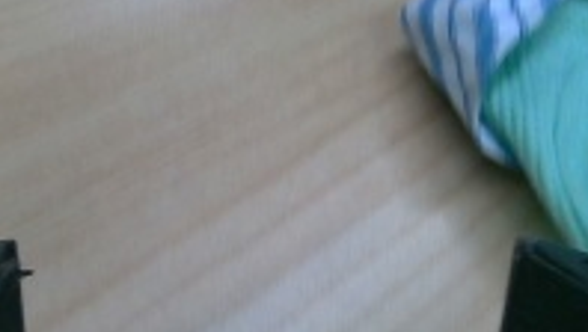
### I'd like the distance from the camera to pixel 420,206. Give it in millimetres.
About 162mm.

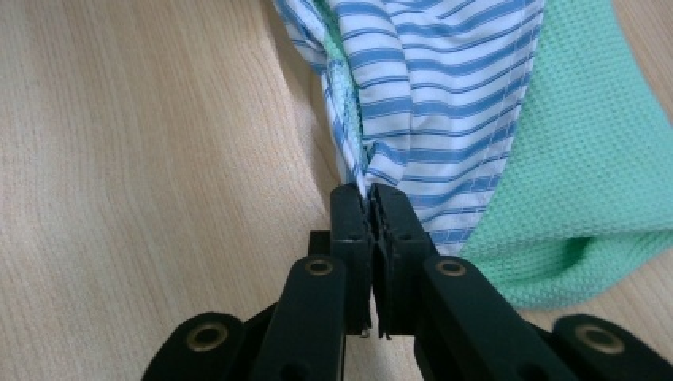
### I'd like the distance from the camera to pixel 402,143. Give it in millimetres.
About 99mm.

